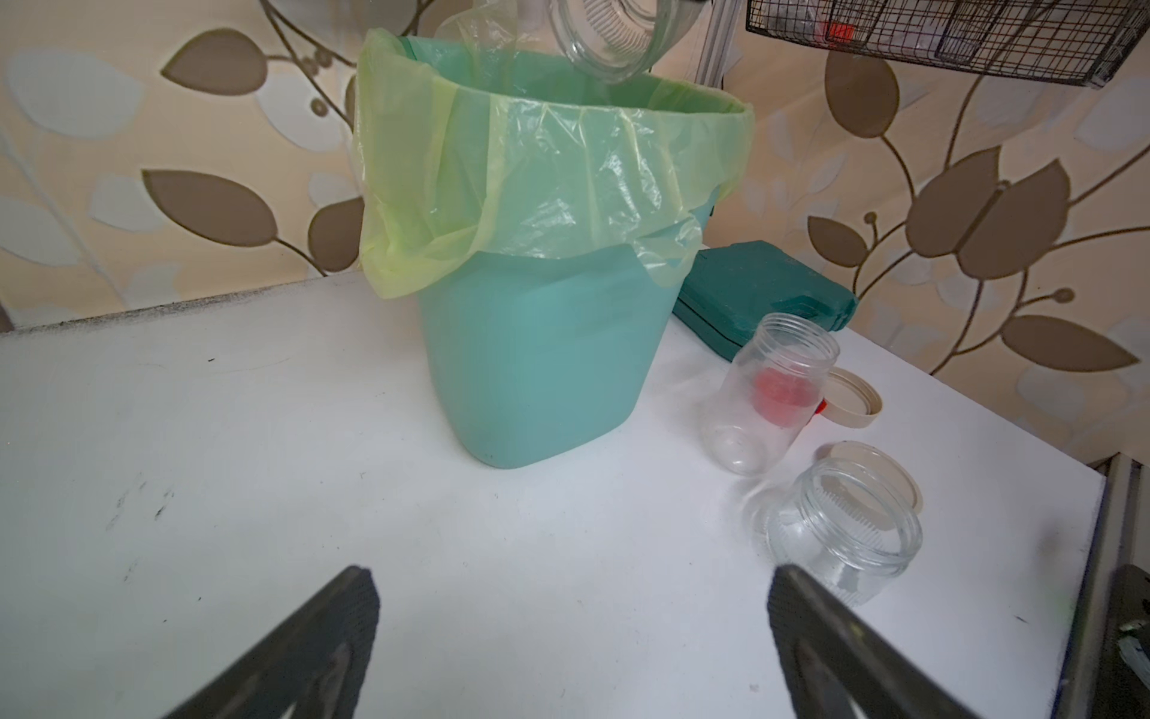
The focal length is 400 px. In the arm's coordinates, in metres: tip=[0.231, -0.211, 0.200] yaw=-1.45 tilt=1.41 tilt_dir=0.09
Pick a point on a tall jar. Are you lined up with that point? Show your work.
Tall jar: at (768, 398)
Spot straight below the gripper: below the picture
Offset right in the picture ≈ 0.175 m
Offset up in the picture ≈ 0.195 m
Picture right, in the arm's axes = (cos(yaw), sin(yaw)) = (cos(-1.45), sin(-1.45)) = (0.121, -0.993)
Picture up, in the arm's axes = (-sin(yaw), cos(yaw)) = (0.993, 0.121)
Move = offset right × picture right + offset up × picture up = 0.175 × (0.121, -0.993) + 0.195 × (0.993, 0.121) = (0.215, -0.150) m
New position = tip + move = (0.231, -0.211) + (0.215, -0.150) = (0.446, -0.361) m
Distance to move = √(0.215² + (-0.150)²) = 0.262 m
Lined up (within 0.02 m)? 0.262 ≥ 0.02, so no
